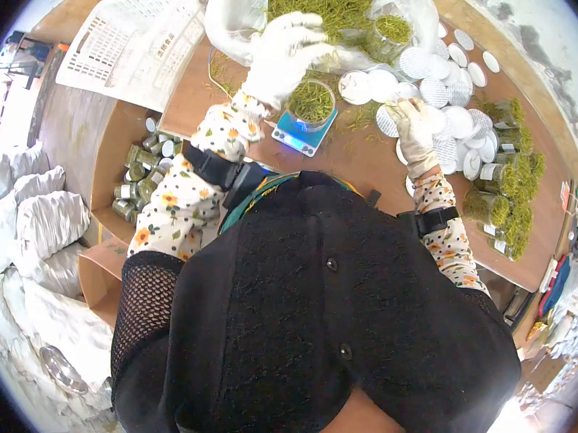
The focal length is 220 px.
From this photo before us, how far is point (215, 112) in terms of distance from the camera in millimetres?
232

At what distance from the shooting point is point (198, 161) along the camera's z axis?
24.2 centimetres

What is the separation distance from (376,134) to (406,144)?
14.6 centimetres

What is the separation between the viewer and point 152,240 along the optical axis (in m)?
0.210

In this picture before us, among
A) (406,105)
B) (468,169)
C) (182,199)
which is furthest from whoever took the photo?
(468,169)

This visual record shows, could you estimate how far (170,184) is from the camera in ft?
0.781

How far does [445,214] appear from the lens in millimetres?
305

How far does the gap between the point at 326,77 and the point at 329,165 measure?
21.8 centimetres

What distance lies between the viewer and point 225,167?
25.9 centimetres

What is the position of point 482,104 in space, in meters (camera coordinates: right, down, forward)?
(0.578, -0.337, 0.411)

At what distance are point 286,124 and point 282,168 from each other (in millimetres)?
100

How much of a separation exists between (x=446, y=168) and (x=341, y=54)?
0.375 metres

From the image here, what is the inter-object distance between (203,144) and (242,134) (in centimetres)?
4.8

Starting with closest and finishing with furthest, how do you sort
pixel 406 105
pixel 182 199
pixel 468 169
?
pixel 182 199, pixel 406 105, pixel 468 169

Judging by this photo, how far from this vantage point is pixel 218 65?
44.6 centimetres

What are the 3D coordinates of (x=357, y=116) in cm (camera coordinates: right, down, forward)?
(15.7, -23.1, 46.1)

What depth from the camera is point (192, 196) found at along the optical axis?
0.801 ft

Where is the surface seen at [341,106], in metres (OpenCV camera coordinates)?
(0.119, -0.255, 0.459)

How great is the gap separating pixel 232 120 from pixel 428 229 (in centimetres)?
34.3

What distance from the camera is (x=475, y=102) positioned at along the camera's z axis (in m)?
0.412

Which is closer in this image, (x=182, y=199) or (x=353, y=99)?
(x=182, y=199)

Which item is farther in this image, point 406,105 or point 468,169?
point 468,169
